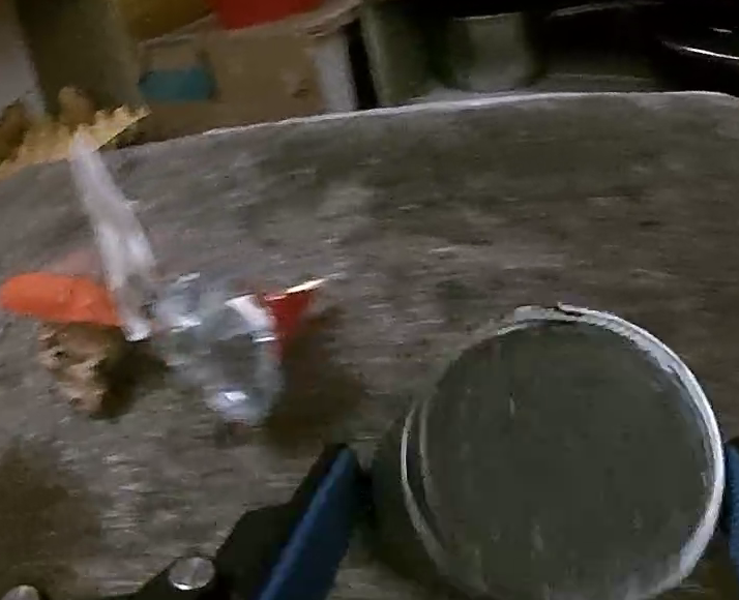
Along the camera's viewing axis, point 56,306 is 10.4 inches out.
The real-world distance between point 560,82 and point 231,558 is approximately 35.7 inches.
The distance between the lens and point 560,82 is 34.1 inches.
